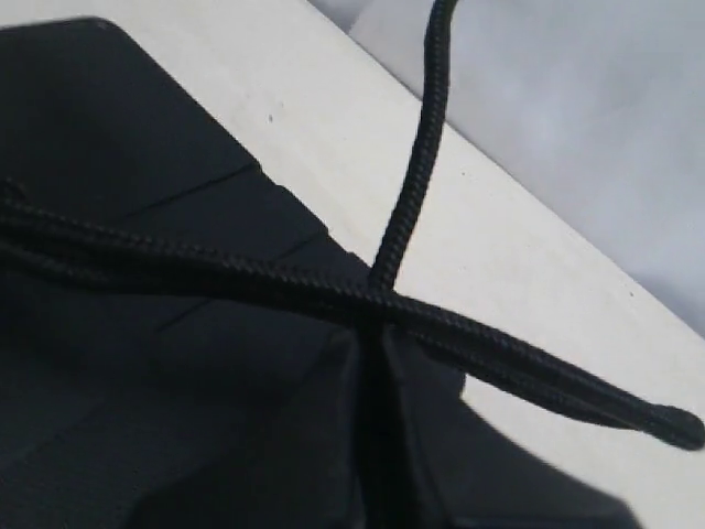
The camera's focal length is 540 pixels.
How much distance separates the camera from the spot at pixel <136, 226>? Somewhere near 17.9 cm.
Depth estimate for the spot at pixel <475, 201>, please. 38.4 cm from the camera.
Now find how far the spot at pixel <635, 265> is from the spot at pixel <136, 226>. Just about 35.0 cm.
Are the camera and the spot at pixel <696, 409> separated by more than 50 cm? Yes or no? no
